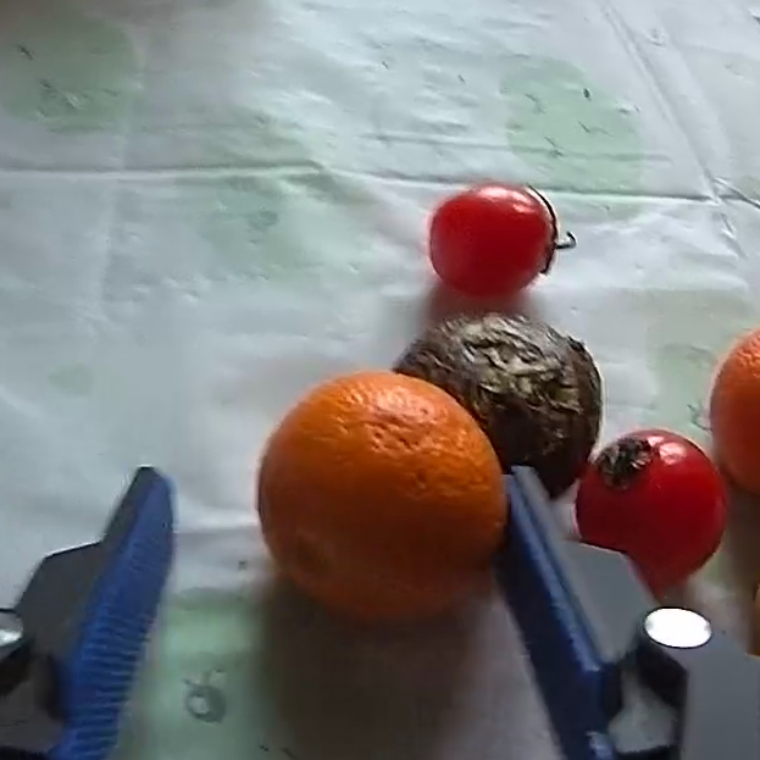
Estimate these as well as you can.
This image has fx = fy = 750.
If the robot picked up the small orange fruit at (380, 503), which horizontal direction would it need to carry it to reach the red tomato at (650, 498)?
Right.
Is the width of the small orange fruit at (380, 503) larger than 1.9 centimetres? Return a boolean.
True
